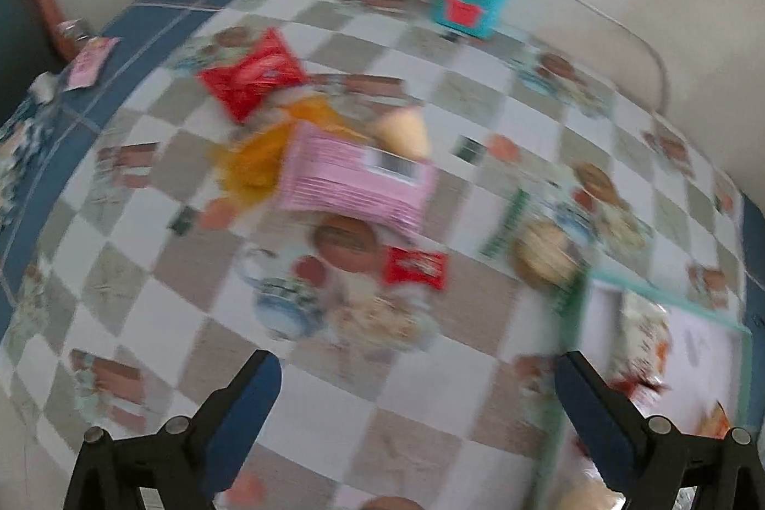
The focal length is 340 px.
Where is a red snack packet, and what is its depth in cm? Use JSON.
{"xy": [249, 76], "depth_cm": 22.5}
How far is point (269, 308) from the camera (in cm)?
21.1
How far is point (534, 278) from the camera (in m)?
0.232
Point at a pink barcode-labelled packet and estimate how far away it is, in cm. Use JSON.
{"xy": [351, 181], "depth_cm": 20.0}
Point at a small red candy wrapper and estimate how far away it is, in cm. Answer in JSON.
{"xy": [414, 266], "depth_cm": 22.6}
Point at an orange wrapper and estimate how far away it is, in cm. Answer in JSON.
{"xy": [255, 156], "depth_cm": 20.0}
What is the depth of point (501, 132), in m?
0.288
